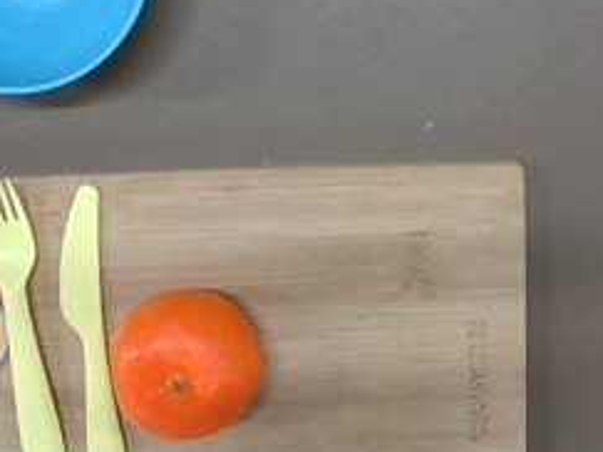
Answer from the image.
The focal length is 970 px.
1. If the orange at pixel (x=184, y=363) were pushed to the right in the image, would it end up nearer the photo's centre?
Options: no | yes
yes
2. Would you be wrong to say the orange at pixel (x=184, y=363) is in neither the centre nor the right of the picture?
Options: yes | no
no
